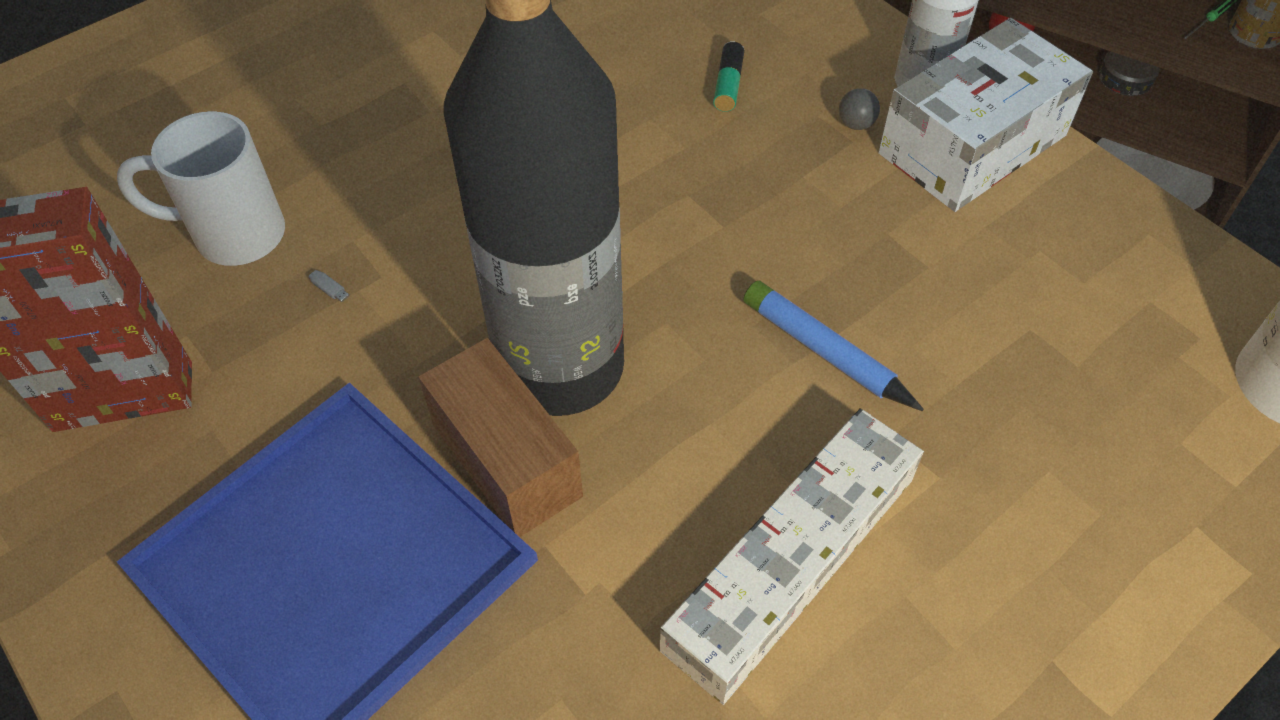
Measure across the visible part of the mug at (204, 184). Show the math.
True size ≈ 10.7 cm
Edge pixels: (161, 132), (262, 256)
Apparent size = √((262 - 161)² + (256 - 132)²) = 160 px
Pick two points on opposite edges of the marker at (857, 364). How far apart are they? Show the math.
True size ≈ 14.3 cm
Edge pixels: (749, 288), (922, 410)
Apparent size = √((922 - 749)² + (410 - 288)²) = 212 px
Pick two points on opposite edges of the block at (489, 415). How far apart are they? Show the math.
True size ≈ 11.5 cm
Edge pixels: (449, 360), (559, 511)
Apparent size = √((559 - 449)² + (511 - 360)²) = 187 px
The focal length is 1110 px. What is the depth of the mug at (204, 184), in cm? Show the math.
Depth = focal length · true size / apparent size = 1110 · 10.7 / 160 = 74.2 cm
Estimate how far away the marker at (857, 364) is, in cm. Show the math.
Depth = focal length · true size / apparent size = 1110 · 14.3 / 212 = 74.9 cm
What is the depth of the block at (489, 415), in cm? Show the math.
Depth = focal length · true size / apparent size = 1110 · 11.5 / 187 = 68.3 cm
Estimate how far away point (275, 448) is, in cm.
70.6
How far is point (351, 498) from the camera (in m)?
0.694
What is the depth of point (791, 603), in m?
0.614
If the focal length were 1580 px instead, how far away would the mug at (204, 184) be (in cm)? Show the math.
Depth = focal length · true size / apparent size = 1580 · 10.7 / 160 = 105.7 cm
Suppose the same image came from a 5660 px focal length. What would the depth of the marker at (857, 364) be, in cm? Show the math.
Depth = focal length · true size / apparent size = 5660 · 14.3 / 212 = 381.8 cm
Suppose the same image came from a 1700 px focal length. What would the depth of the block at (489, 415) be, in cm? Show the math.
Depth = focal length · true size / apparent size = 1700 · 11.5 / 187 = 104.5 cm
